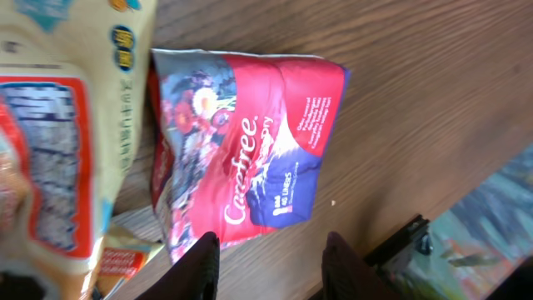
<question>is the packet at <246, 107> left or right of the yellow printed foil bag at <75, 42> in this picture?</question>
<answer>Right.</answer>
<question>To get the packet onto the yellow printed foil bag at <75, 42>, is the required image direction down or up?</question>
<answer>Up.</answer>
